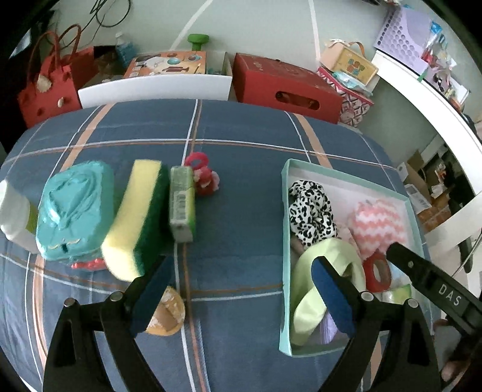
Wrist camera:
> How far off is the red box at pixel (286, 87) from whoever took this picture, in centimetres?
42.6 centimetres.
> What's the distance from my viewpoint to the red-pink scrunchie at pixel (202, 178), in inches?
7.2 inches.
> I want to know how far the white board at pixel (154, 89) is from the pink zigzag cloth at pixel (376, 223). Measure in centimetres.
49.0 centimetres.
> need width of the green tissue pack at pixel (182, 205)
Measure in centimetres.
2.4 centimetres.
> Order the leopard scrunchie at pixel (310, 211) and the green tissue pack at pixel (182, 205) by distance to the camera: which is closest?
The green tissue pack.
